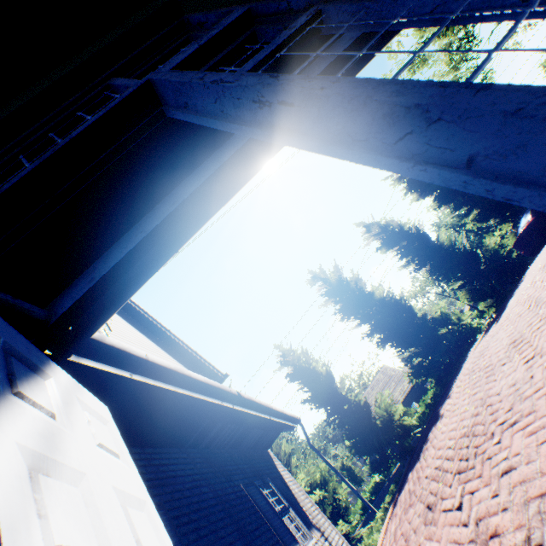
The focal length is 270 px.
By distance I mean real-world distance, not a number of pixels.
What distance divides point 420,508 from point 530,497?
10.3 feet

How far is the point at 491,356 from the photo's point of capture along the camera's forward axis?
5586 mm

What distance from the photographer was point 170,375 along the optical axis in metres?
3.67

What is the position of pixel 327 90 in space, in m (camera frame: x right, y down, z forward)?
(0.13, -0.43, 0.64)

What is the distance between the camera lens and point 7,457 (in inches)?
26.6

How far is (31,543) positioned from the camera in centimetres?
58

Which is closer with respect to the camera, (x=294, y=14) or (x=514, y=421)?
(x=294, y=14)

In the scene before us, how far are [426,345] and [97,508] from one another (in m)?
17.5

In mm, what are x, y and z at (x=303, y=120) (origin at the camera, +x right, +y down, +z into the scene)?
(81, -406, 728)

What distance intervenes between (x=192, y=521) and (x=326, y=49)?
21.3 feet

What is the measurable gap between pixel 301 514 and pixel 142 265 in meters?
7.48

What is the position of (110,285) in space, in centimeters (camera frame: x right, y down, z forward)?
(-151, 12, 254)

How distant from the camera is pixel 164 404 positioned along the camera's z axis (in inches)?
168

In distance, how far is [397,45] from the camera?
25.7 meters

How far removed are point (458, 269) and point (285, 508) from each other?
15685 millimetres

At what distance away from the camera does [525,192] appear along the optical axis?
0.47 metres

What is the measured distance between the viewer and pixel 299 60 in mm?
3172

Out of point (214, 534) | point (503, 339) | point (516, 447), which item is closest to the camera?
point (516, 447)

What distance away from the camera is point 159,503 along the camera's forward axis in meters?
3.62

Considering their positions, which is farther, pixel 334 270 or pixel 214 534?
pixel 334 270

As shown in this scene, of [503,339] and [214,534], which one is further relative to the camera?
[503,339]

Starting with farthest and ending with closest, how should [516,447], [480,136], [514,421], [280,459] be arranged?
[280,459], [514,421], [516,447], [480,136]

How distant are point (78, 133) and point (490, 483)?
4.11 m
